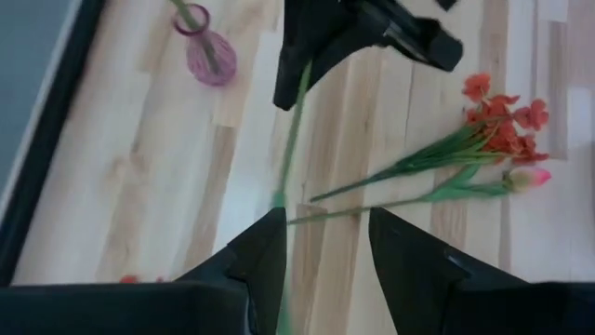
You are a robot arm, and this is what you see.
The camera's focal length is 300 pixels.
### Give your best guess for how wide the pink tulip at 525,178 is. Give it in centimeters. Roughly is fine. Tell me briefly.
The real width of the pink tulip at 525,178 is roughly 3 cm.

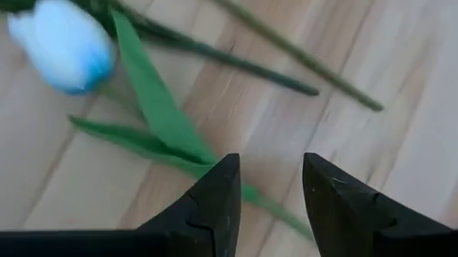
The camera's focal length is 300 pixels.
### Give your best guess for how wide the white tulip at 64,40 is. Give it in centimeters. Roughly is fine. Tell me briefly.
The real width of the white tulip at 64,40 is roughly 5 cm.

